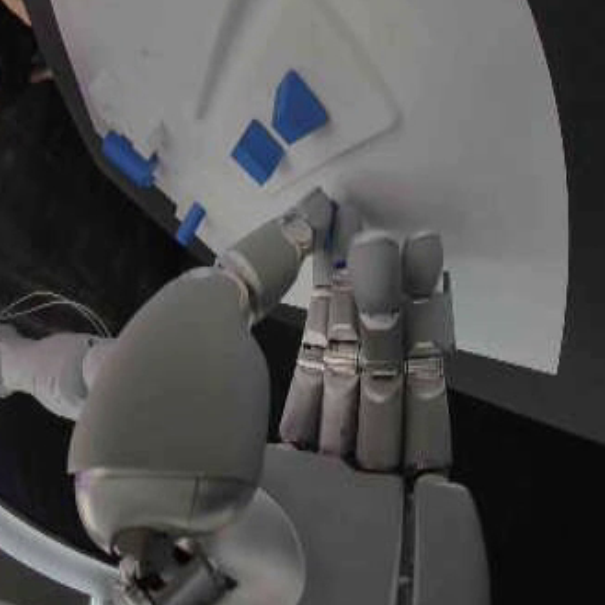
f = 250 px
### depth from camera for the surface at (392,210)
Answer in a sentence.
The z-distance from the camera to the surface at (392,210) is 118 mm.

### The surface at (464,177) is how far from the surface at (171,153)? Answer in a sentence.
The distance separating the surface at (171,153) and the surface at (464,177) is roughly 215 mm.

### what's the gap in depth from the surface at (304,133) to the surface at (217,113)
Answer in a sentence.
The surface at (217,113) is more remote from the camera than the surface at (304,133) by 37 mm.

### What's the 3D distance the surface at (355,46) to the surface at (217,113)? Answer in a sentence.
Measured in 3D, the distance from the surface at (355,46) to the surface at (217,113) is 85 mm.

